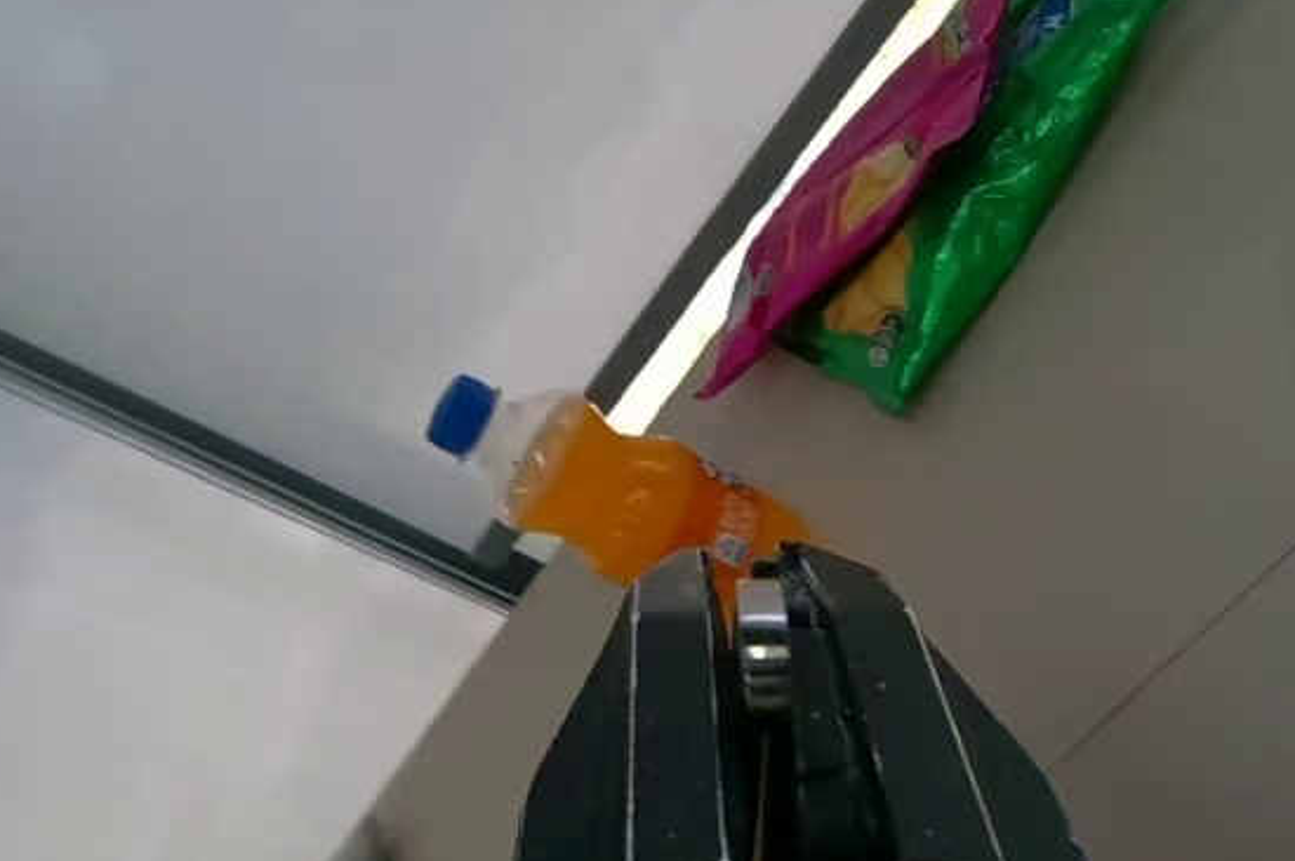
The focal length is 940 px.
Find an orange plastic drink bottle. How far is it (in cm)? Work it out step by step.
Location: (629, 499)
Edges: (582, 551), (640, 435)
Apparent span = √((640 - 582)² + (551 - 435)²) = 130 px
True span ≈ 4.9 cm
Distance = focal length · true span / apparent span = 940 · 4.9 / 130 = 35.4 cm
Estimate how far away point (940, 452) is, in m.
0.337
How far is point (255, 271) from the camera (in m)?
0.686
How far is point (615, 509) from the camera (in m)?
0.340
